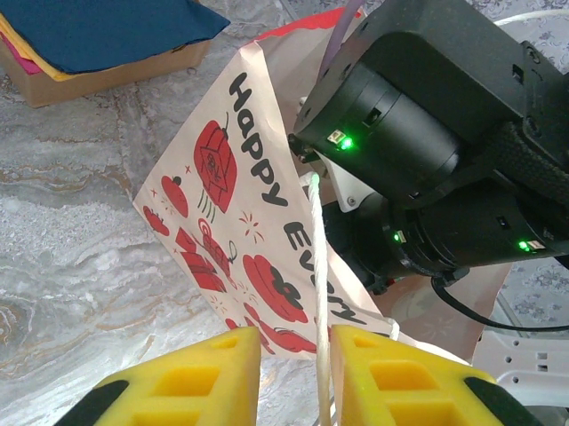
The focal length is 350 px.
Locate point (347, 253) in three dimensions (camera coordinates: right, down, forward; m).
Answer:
(0.036, 0.025, 0.217)

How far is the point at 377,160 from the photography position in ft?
0.429

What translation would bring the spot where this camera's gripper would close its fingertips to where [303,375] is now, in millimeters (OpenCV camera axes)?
(16, 159, 322)

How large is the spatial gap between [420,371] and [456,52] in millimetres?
90

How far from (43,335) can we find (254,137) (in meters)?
0.270

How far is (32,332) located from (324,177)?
279 mm

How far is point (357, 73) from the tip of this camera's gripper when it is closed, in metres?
0.086

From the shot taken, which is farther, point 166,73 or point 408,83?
point 166,73

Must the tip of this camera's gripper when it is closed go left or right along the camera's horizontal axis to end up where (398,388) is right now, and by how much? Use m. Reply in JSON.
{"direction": "right", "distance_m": 0.021}

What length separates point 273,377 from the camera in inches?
15.53

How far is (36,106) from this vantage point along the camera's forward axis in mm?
339

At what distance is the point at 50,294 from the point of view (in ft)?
1.005

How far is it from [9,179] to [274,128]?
0.289 meters

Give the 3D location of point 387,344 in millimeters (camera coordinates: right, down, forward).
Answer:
(22, 29, 77)

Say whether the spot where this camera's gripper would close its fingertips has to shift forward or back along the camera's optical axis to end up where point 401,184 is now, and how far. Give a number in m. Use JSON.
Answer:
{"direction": "forward", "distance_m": 0.043}

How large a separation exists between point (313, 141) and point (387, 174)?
0.031 metres

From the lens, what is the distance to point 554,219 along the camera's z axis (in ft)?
0.420

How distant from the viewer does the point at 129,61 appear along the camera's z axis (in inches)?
13.01

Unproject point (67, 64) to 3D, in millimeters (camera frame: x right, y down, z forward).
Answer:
(-192, -129, 298)

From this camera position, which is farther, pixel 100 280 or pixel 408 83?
pixel 100 280

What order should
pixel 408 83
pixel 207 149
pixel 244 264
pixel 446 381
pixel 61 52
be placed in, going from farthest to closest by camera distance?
pixel 61 52 → pixel 244 264 → pixel 207 149 → pixel 408 83 → pixel 446 381

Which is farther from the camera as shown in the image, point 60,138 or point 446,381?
point 60,138

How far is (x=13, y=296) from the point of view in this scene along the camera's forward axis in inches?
11.51

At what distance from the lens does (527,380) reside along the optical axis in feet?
1.022

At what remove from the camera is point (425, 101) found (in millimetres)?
116

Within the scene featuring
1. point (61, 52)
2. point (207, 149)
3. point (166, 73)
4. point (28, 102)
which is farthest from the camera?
point (166, 73)

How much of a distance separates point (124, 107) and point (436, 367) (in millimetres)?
414
